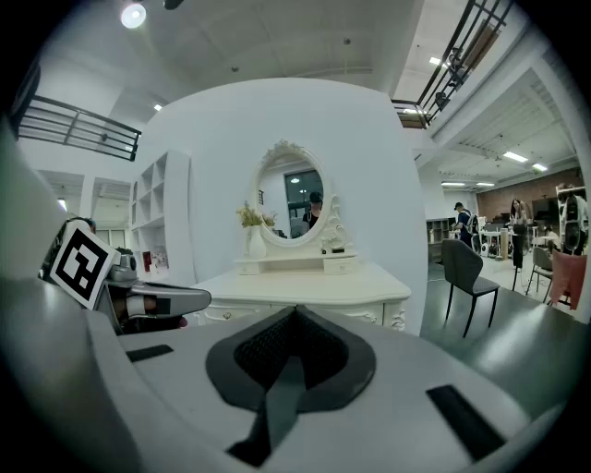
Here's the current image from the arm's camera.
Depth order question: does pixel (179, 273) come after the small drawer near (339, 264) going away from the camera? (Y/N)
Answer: Y
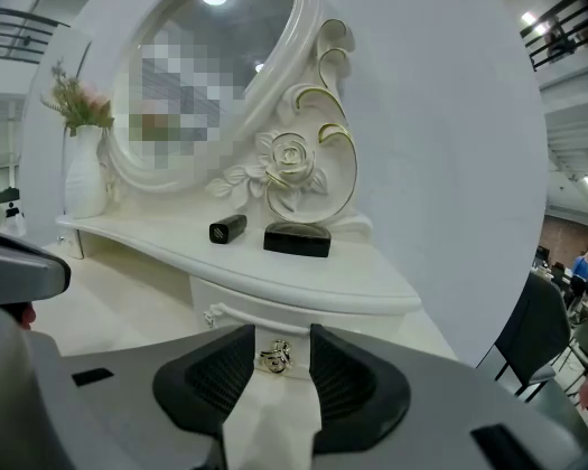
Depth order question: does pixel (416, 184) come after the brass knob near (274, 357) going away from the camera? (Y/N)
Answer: Y
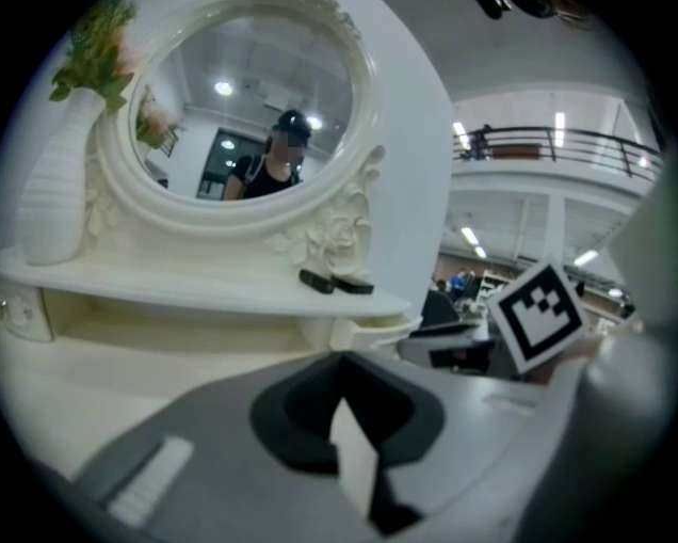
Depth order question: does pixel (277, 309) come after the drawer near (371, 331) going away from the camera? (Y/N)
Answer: N
